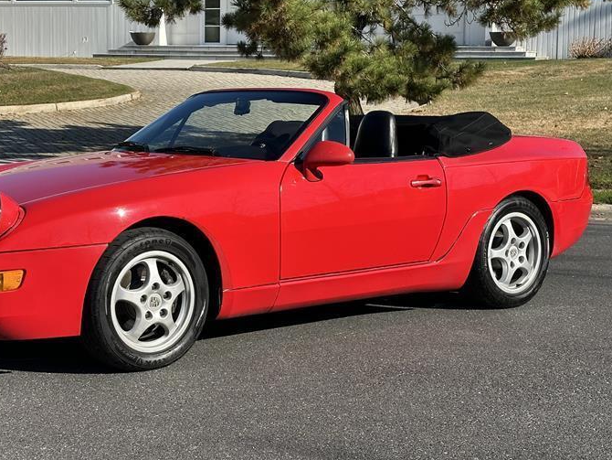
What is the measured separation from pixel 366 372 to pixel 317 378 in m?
0.27

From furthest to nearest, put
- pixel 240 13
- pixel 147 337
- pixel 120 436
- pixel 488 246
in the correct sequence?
1. pixel 240 13
2. pixel 488 246
3. pixel 147 337
4. pixel 120 436

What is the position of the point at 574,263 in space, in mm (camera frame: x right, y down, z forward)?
(2078, 260, 8779)

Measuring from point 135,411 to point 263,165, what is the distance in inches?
63.8

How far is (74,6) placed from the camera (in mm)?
40102

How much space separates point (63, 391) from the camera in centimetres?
515

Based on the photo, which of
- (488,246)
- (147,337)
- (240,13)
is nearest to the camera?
(147,337)

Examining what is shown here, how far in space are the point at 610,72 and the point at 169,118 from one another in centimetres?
2446

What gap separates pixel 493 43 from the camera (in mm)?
37082

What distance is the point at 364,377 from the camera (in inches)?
217

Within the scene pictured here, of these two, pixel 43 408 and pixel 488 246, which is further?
pixel 488 246

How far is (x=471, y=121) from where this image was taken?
282 inches

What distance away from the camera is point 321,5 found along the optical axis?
14687 millimetres

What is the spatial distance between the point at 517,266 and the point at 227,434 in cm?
305

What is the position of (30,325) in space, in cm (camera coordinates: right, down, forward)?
(-127, 44, 509)

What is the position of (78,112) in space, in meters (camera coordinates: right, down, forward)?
(-4.45, -2.30, 21.56)

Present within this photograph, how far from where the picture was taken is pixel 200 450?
443 centimetres

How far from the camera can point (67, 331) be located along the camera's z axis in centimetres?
519

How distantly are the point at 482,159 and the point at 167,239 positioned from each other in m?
2.35

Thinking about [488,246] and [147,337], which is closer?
[147,337]

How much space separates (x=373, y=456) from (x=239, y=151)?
222cm

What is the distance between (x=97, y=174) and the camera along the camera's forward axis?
18.6 feet

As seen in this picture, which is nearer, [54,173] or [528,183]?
[54,173]
